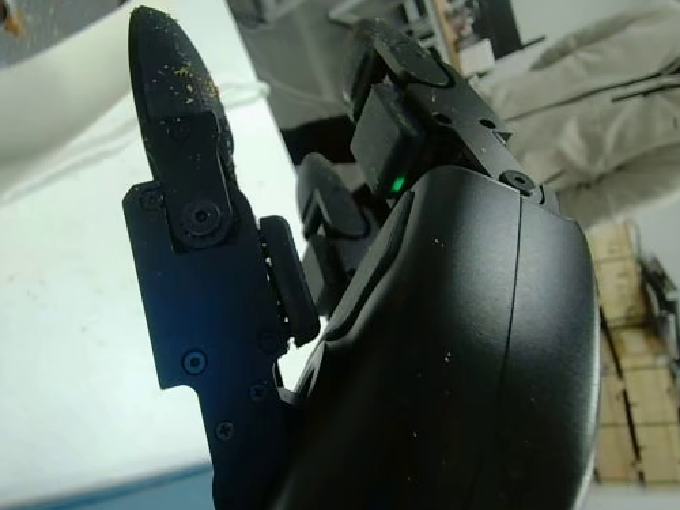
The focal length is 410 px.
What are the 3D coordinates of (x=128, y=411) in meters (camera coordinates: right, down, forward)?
(-0.135, 0.100, 0.249)

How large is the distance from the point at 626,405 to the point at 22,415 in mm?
3049

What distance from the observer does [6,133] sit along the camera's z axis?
0.286 feet

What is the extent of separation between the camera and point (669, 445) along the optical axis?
2.414 metres

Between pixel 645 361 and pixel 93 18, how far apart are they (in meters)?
2.977

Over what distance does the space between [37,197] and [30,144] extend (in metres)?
0.178

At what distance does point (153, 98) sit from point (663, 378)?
9.913 ft

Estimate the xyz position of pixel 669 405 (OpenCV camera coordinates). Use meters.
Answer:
(1.827, 0.839, 2.378)

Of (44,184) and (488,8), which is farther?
(488,8)

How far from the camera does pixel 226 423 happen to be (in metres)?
0.065

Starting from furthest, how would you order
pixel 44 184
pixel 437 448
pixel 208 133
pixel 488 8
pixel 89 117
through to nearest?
pixel 488 8
pixel 44 184
pixel 89 117
pixel 208 133
pixel 437 448

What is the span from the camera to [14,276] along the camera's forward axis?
0.700ft

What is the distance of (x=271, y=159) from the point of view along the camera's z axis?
48.3 cm

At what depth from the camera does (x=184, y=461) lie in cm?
27.2

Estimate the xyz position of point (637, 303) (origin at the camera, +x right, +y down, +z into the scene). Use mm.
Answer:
(1689, 280, 2459)

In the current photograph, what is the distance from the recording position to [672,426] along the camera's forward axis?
7.829 feet

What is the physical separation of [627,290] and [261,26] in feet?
8.149

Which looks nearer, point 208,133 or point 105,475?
point 208,133

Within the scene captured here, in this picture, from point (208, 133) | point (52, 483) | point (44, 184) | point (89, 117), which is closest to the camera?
point (208, 133)

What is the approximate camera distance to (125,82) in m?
0.121

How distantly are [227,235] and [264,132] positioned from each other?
44.2 cm

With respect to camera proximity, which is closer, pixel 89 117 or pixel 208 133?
pixel 208 133

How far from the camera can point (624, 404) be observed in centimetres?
250.2
